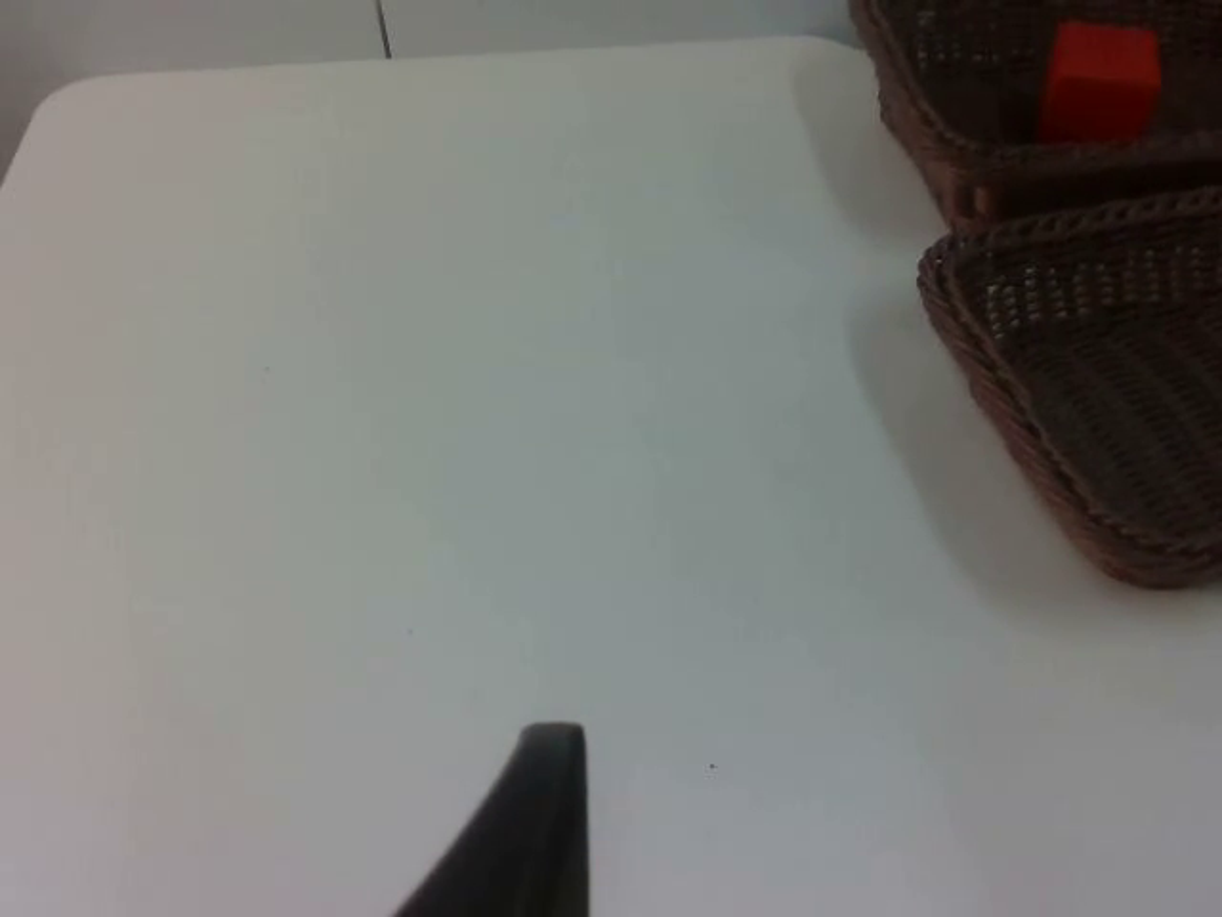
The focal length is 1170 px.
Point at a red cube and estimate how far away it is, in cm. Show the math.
Pixel: (1102, 81)
Opposite edges: (1045, 80), (1157, 91)
Apparent size = √((1157 - 1045)² + (91 - 80)²) = 113 px
Actual size ≈ 5.4 cm
Distance = focal length × actual size / apparent size = 1170 × 5.4 / 113 = 55.9 cm
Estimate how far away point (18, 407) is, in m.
0.554
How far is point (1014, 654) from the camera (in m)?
0.456
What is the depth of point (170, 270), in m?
0.617
